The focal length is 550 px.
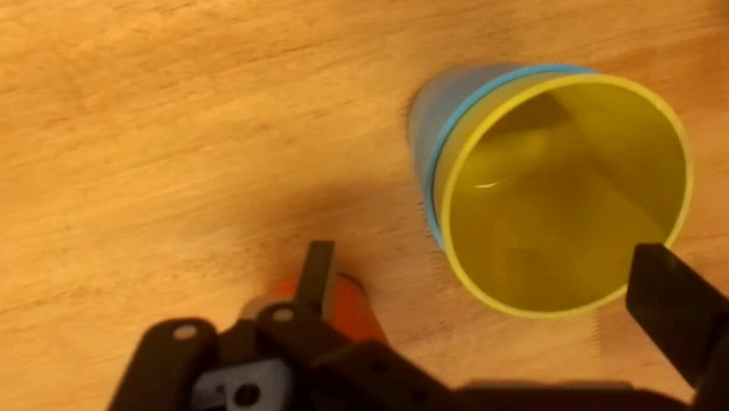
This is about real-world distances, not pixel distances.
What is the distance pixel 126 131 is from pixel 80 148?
0.021 metres

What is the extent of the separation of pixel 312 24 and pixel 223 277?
12.6cm

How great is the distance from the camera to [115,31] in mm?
221

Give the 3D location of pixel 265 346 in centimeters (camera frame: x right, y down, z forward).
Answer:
(-2.0, 2.8, 11.2)

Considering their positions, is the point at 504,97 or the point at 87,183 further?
the point at 87,183

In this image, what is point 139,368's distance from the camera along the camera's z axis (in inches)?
3.89

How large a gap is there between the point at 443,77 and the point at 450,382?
0.573 feet

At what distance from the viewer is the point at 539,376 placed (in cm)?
31.6

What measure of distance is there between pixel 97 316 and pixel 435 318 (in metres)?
0.168

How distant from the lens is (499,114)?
147 mm

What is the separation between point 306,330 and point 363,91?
0.497ft

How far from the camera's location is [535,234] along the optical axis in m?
0.206

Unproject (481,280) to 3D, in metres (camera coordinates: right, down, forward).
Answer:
(0.037, 0.024, 0.173)

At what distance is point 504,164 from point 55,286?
8.43 inches

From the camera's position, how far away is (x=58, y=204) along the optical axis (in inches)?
9.67

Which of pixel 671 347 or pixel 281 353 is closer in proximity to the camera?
pixel 281 353

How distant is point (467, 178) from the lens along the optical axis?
246mm

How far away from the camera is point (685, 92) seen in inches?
10.23

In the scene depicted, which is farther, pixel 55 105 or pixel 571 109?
pixel 55 105

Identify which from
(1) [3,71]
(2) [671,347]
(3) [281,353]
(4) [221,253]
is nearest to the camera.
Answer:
(3) [281,353]

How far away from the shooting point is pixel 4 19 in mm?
215

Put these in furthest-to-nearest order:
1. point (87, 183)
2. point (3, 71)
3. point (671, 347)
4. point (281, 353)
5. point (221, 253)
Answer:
1. point (221, 253)
2. point (87, 183)
3. point (3, 71)
4. point (671, 347)
5. point (281, 353)

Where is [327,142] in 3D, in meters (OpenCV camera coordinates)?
(-0.016, -0.028, 0.249)
